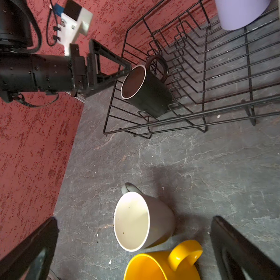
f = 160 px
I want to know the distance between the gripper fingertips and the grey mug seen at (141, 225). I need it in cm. 22.9
